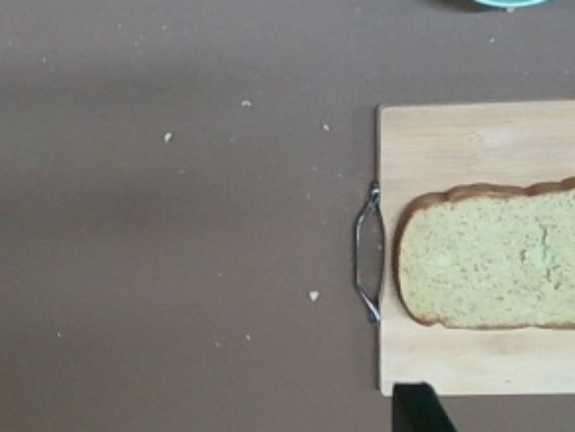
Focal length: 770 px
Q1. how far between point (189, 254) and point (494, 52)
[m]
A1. 0.283 m.

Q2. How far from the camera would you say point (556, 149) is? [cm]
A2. 59.2 cm.

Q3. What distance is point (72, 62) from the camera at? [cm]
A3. 57.0 cm.

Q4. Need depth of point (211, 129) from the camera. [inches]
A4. 23.2 in.

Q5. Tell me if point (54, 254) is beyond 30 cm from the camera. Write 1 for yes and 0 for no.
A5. 1

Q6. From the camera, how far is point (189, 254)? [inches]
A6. 24.4 in.

